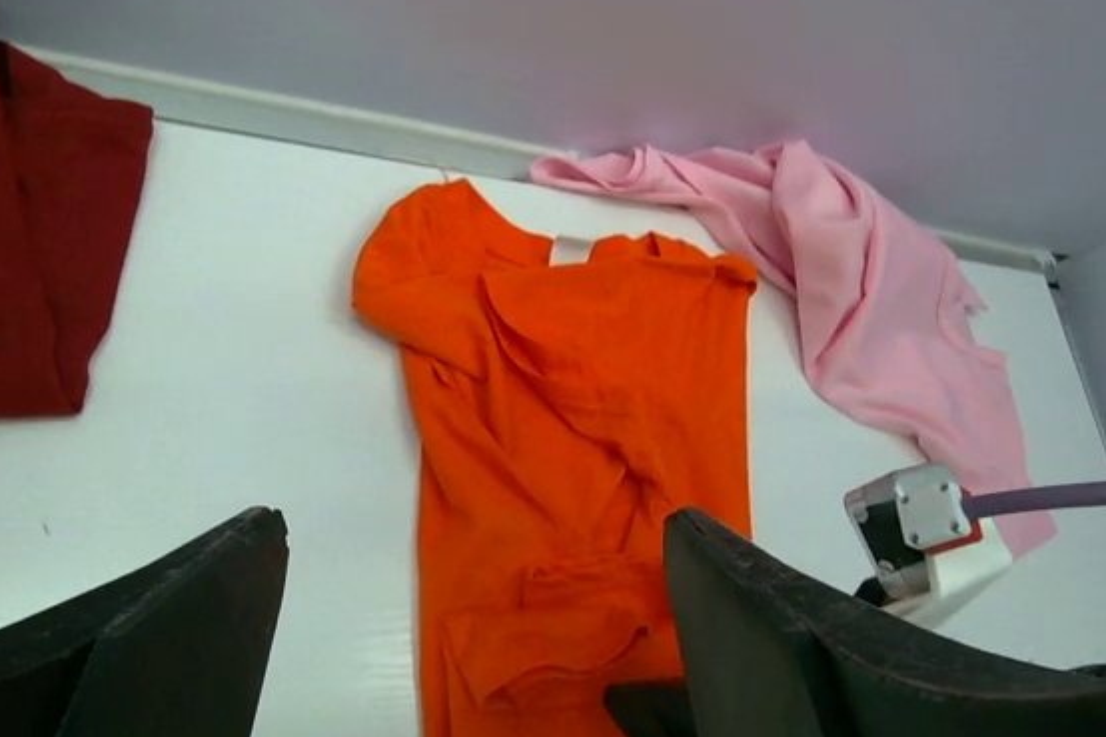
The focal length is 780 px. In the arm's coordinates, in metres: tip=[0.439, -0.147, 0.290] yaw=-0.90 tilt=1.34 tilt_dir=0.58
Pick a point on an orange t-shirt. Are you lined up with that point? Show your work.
Orange t-shirt: pixel (577, 390)
Going straight down, the gripper lands at: (291, 682)
Error right in the picture ~ 0.147 m
Error up in the picture ~ 0.173 m
Picture right, in the arm's axes = (cos(yaw), sin(yaw)) = (cos(-0.90), sin(-0.90)) = (0.622, -0.783)
Picture up, in the arm's axes = (-sin(yaw), cos(yaw)) = (0.783, 0.622)
Move = error right * picture right + error up * picture up = 0.147 * (0.622, -0.783) + 0.173 * (0.783, 0.622) = (0.227, -0.007) m
Target = tip + move = (0.439, -0.147) + (0.227, -0.007) = (0.666, -0.154) m
Length of the move = sqrt(0.227**2 + (-0.007)**2) = 0.227 m
Lined up (within 0.02 m)? 0.227 >= 0.02, so no
